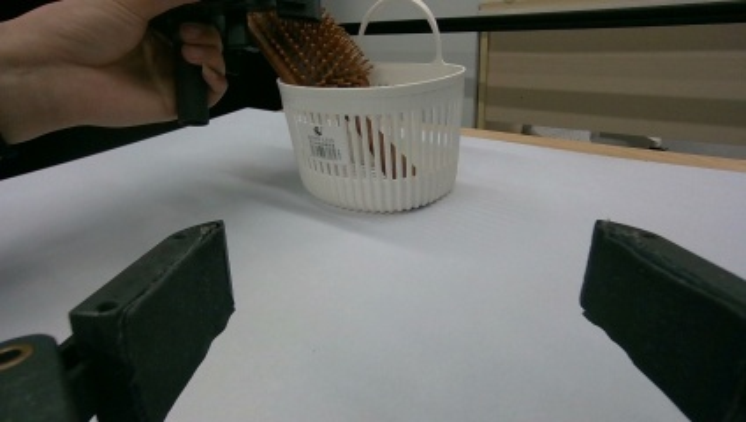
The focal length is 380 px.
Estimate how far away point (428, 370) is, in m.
0.18
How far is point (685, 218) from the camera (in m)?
0.27
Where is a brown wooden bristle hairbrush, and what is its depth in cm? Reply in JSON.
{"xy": [312, 51], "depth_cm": 32.9}
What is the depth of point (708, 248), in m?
0.24
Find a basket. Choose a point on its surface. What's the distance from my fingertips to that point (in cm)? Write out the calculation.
Where the fingertips would meet: at (402, 240), depth ≈ 11.2 cm
Basket: at (377, 134), depth ≈ 27.7 cm
Ahead = object depth - fingertip depth = 27.7 - 11.2 = 16.5 cm
Right of the fingertips ≈ -0.5 cm
Down from the fingertips ≈ -6.4 cm
Distance = √(ahead² + right² + down²) = √(16.5² + (-0.5)² + (-6.4)²) = 17.7 cm
